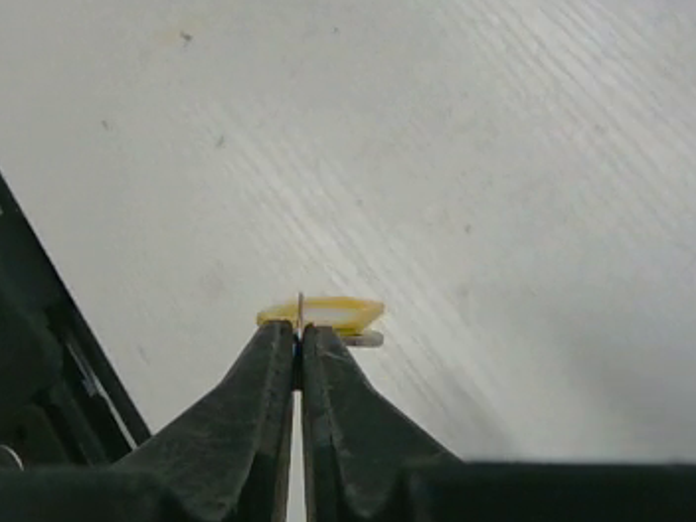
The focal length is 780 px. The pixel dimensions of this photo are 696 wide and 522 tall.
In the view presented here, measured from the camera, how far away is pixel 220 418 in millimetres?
95

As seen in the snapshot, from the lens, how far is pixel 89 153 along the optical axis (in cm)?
32.2

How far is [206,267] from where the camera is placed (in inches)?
11.66

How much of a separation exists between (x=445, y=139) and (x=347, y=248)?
0.166 feet

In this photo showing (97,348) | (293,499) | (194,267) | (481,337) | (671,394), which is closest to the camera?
(671,394)

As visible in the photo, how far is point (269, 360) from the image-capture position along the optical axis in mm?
120

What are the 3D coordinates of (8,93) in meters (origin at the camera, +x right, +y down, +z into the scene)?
(-0.153, -0.076, 0.343)

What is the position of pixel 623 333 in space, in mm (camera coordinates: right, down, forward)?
(83, 22, 238)

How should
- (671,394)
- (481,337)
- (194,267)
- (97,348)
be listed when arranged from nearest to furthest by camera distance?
(671,394) < (481,337) < (194,267) < (97,348)

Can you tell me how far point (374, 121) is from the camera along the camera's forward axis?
27.4 cm

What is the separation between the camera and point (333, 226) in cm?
27.7

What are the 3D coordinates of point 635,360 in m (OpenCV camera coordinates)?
(0.086, 0.030, 0.237)

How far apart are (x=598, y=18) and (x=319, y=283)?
0.415ft

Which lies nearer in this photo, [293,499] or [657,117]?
[657,117]

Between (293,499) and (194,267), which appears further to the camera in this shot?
(194,267)

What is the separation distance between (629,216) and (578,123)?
3.3cm

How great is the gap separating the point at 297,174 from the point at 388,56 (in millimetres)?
53

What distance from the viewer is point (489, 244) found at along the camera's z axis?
25.6 cm

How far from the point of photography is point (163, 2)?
0.31m

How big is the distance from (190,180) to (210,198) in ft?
0.04

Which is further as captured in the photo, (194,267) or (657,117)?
(194,267)

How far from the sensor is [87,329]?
1.052 ft
